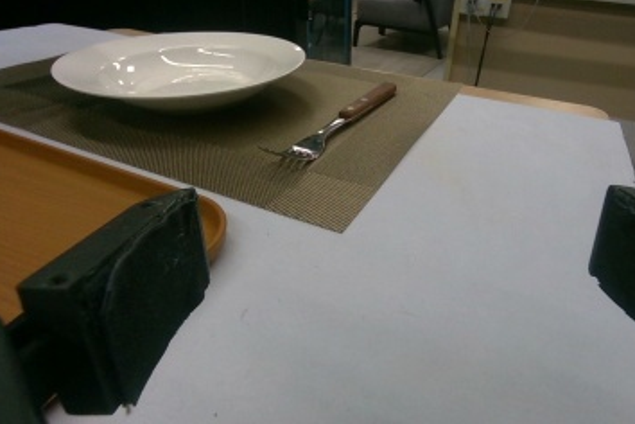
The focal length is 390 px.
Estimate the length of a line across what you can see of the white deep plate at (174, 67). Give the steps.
Physical size ≈ 19.3 cm
Edges: (51, 70), (293, 70)
Size in the image = 293 − 51 = 242 px
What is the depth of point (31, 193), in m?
0.23
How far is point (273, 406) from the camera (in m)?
0.14
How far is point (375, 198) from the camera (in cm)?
24.6
